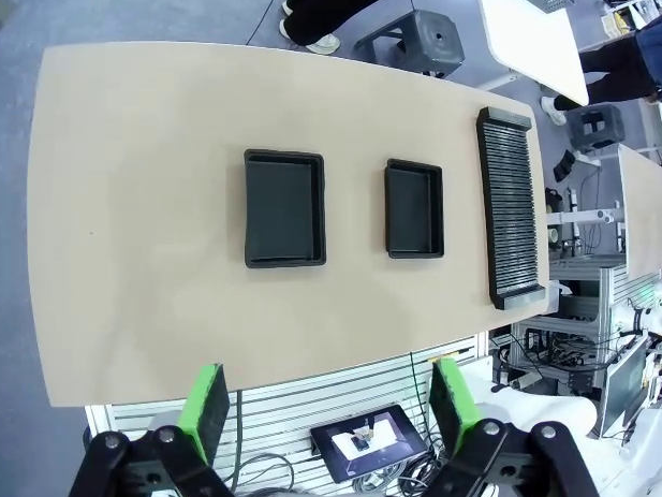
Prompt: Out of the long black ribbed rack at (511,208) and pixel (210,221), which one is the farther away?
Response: long black ribbed rack at (511,208)

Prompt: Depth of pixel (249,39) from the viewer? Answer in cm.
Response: 149

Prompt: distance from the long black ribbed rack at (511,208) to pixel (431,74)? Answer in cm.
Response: 104

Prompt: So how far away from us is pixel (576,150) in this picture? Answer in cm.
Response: 263

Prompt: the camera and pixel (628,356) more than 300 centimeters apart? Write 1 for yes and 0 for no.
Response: 0

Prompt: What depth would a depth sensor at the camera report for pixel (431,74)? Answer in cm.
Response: 164

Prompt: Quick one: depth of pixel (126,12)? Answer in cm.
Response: 124

